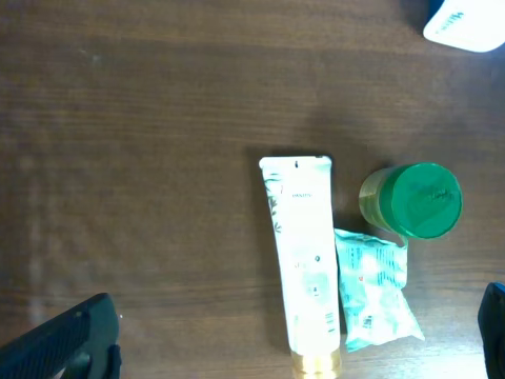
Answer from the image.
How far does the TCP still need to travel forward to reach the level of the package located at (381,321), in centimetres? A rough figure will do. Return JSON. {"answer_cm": 18}
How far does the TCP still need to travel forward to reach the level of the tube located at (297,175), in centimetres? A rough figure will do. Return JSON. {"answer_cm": 24}
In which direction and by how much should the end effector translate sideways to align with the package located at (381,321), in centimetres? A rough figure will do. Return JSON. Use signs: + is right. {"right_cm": 9}
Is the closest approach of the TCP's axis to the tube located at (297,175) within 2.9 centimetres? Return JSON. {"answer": false}
